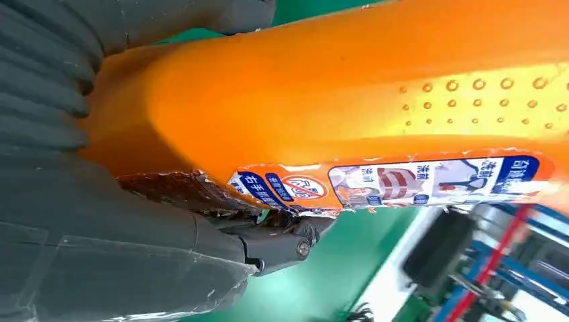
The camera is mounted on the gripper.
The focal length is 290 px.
[request] Distance of the surface at [440, 223] from the lens? Give it in cm.
[reply] The camera is 91.3 centimeters from the surface at [440, 223].
[request] Find the real distance, not the image one, between the surface at [440, 223] and the surface at [276, 292]. Give it in cm.
[reply] Straight line: 68.2 centimeters.
[request] the camera and the surface at [276, 292] more than 30 centimeters apart? Yes or no?
[reply] Yes
[request] Camera distance of the surface at [429, 288]? Give it in cm.
[reply] Its depth is about 89.3 centimeters.
